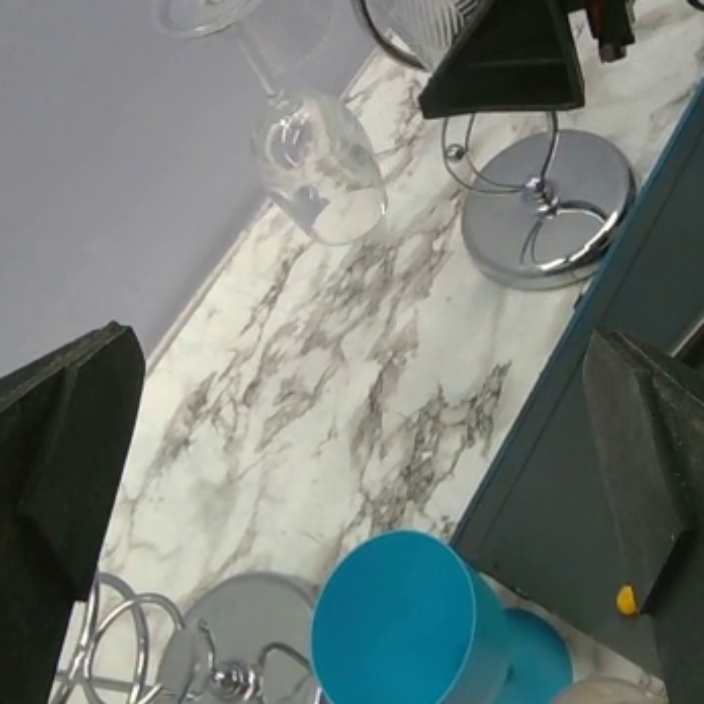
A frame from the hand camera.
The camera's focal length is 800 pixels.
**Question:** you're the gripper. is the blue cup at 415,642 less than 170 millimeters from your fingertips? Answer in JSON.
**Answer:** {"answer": false}

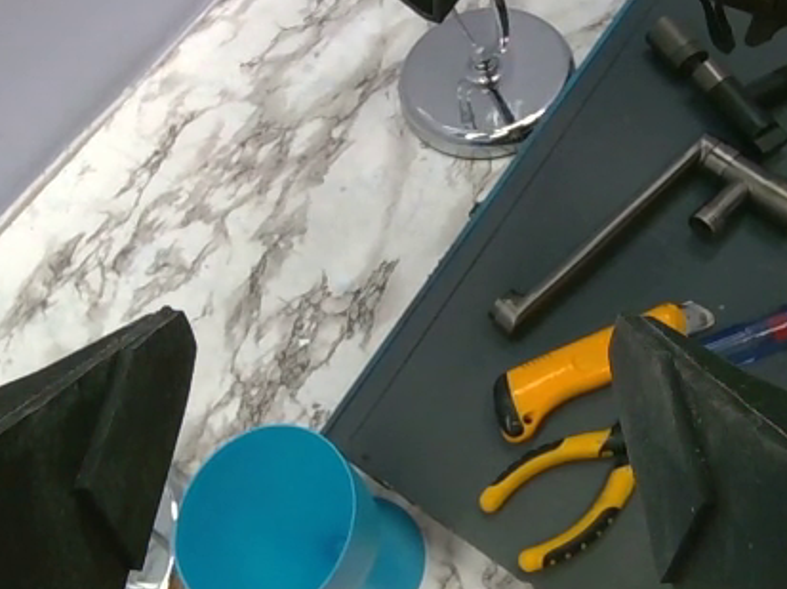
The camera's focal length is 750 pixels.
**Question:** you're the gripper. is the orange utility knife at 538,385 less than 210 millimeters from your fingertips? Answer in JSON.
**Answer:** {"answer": false}

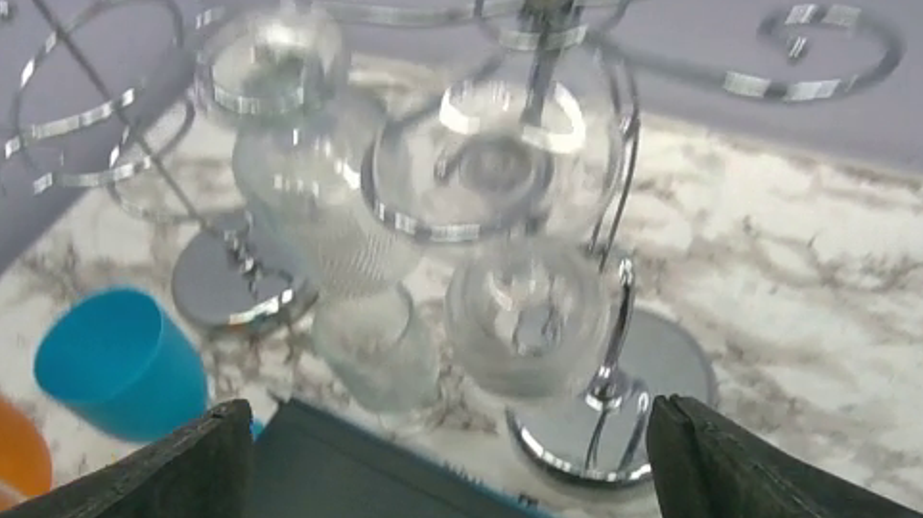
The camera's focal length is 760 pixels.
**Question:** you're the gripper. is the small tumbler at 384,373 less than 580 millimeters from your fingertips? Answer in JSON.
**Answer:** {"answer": true}

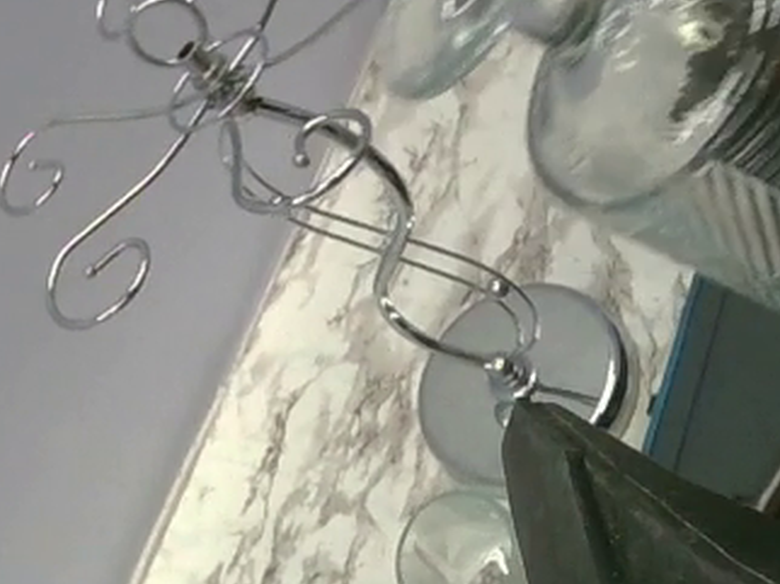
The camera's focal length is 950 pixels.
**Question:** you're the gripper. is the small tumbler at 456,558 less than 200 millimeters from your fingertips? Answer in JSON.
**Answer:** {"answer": false}

